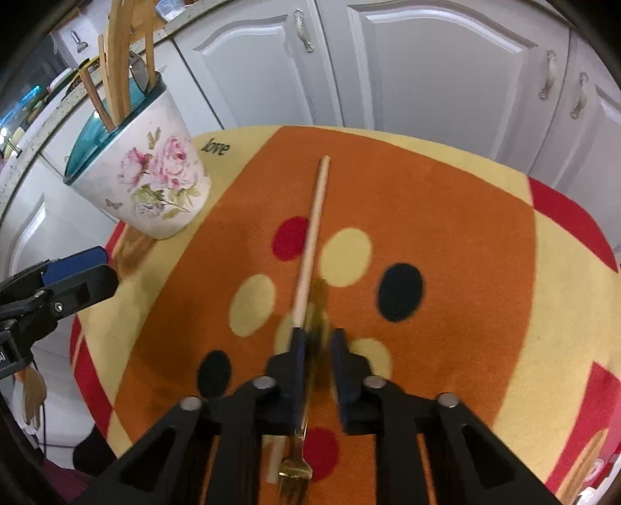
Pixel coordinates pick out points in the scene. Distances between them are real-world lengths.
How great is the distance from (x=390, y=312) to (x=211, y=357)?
0.382ft

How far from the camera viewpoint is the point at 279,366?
3.58 inches

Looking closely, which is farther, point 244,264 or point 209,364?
point 244,264

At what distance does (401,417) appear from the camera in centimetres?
6.1

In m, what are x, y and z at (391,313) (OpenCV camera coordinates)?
(0.044, 0.021, 0.129)

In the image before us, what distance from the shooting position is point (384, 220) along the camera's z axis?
15.3 centimetres

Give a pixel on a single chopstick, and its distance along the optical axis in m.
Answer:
(311,249), 0.154 m

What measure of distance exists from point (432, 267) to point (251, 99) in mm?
670

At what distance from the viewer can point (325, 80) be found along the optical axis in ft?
1.28

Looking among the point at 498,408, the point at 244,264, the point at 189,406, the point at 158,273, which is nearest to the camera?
the point at 189,406

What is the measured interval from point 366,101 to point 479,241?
443 mm

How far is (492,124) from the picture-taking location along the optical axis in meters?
0.29

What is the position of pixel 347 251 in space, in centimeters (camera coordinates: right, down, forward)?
(2.2, -1.5, 15.0)

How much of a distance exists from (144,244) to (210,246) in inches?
3.98

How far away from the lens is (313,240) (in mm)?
156

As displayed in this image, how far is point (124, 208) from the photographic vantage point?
0.471ft

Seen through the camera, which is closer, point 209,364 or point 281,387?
point 281,387

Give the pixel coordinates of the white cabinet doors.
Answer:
[427,62]

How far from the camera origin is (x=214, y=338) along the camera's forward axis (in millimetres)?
148

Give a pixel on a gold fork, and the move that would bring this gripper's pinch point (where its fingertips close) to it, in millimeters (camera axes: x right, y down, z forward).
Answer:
[297, 470], offset (-10, 72, -28)
